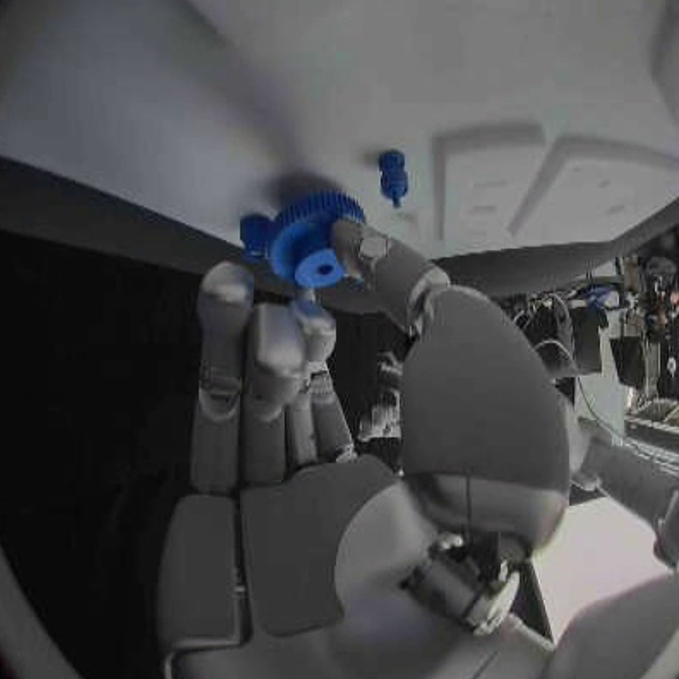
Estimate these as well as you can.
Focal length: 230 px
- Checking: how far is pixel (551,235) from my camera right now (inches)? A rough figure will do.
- 6 inches
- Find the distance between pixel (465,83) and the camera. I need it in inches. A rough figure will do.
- 2 inches
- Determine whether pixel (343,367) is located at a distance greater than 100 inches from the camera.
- no
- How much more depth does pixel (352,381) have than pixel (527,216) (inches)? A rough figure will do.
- 46 inches
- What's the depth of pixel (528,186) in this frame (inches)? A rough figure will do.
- 4 inches
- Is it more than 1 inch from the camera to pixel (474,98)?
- yes
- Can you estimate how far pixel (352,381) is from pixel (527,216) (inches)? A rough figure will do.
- 47 inches
